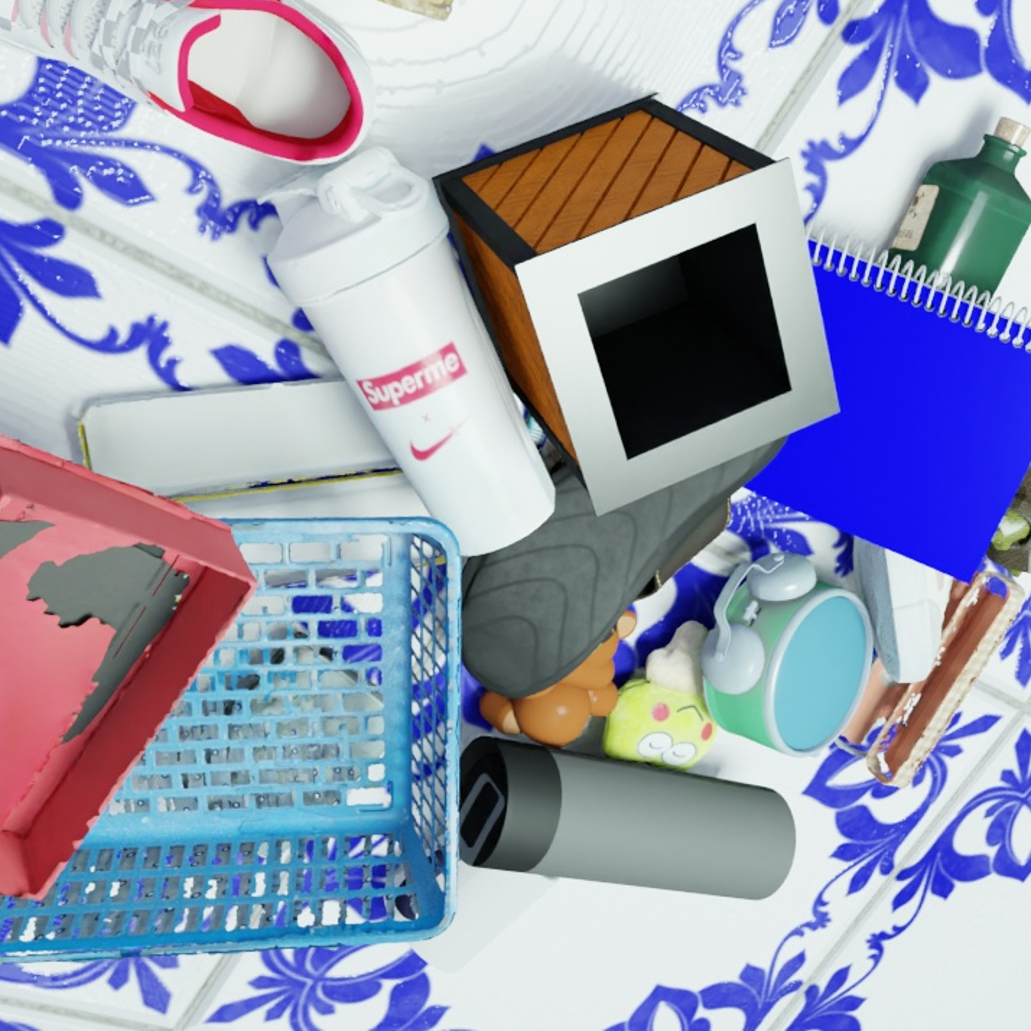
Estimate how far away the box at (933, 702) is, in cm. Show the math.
Edges: (994, 565), (866, 766)
Actual size across the view ≈ 17.8 cm
Apparent size = √((994 − 866)² + (766 − 565)²) = 238 px
Focal length ≈ 1320 px
Distance = focal length × actual size / apparent size = 1320 × 17.8 / 238 = 98.7 cm
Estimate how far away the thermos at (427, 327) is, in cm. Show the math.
Edges: (329, 169), (500, 550)
Actual size across the view ≈ 22.7 cm
Apparent size = √((500 − 329)² + (550 − 169)²) = 418 px
Distance = focal length × actual size / apparent size = 1320 × 22.7 / 418 = 71.7 cm
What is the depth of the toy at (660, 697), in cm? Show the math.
Edges: (686, 622), (686, 769)
Actual size across the view ≈ 10.5 cm
Apparent size = 769 − 622 = 147 px
Distance = focal length × actual size / apparent size = 1320 × 10.5 / 147 = 94.3 cm
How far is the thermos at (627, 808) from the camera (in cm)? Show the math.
Edges: (460, 799), (795, 842)
Actual size across the view ≈ 23.0 cm
Apparent size = √((795 − 460)² + (842 − 799)²) = 338 px
Distance = focal length × actual size / apparent size = 1320 × 23.0 / 338 = 89.8 cm
